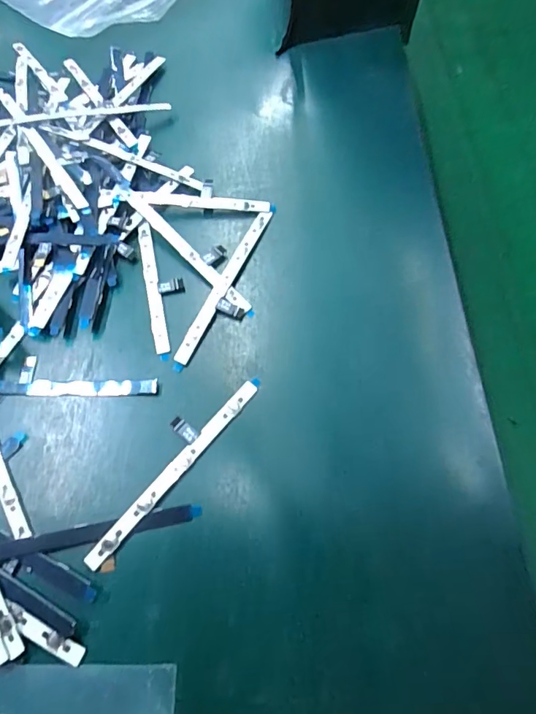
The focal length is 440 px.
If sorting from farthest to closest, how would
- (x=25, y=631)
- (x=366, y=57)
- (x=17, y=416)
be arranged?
(x=366, y=57) → (x=17, y=416) → (x=25, y=631)

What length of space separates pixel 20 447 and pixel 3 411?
0.012 meters

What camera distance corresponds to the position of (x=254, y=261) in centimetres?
13.8

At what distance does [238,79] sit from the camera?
17.1 cm

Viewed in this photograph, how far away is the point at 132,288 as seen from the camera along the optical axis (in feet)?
0.449

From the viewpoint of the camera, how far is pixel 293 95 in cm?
16.3

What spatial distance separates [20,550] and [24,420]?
3.4 centimetres

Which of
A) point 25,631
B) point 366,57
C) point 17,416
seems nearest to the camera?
point 25,631

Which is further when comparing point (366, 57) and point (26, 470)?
point (366, 57)

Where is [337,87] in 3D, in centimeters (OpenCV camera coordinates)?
(2.6, -10.0, 16.2)

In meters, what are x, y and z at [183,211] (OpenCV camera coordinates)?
(-0.028, -0.049, 0.147)

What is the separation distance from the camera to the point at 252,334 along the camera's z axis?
0.129 m

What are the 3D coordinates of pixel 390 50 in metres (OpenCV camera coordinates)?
(0.046, -0.116, 0.166)

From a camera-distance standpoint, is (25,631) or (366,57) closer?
(25,631)

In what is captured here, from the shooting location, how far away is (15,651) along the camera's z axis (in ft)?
0.318

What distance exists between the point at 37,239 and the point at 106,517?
0.086 meters

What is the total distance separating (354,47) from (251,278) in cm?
10.4

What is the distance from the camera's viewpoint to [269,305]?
132mm

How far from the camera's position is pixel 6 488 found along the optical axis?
0.113 m

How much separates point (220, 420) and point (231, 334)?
0.026m

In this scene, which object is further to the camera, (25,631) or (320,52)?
(320,52)

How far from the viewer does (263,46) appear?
174 millimetres

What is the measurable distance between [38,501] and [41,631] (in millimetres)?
29
